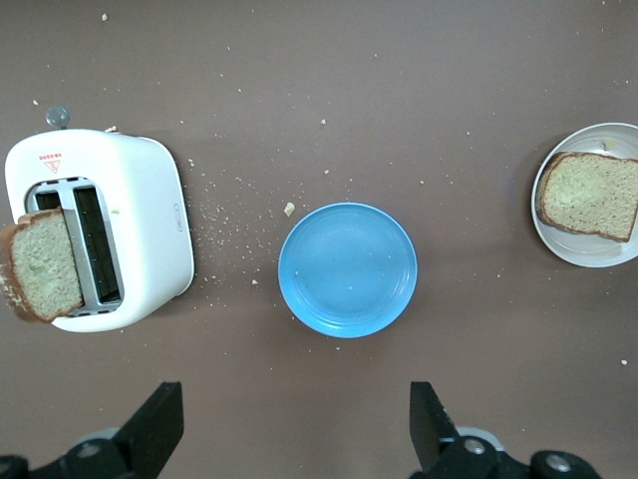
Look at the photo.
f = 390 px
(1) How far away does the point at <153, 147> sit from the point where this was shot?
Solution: 49.7 centimetres
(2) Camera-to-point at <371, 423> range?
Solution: 61.4 centimetres
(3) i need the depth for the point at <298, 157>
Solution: 54.9 centimetres
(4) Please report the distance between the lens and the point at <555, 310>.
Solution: 57.8 centimetres
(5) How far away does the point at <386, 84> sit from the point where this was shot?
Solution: 53.0 centimetres
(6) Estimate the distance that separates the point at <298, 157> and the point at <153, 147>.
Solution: 19.2 centimetres
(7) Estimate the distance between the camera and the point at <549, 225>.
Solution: 54.3 centimetres
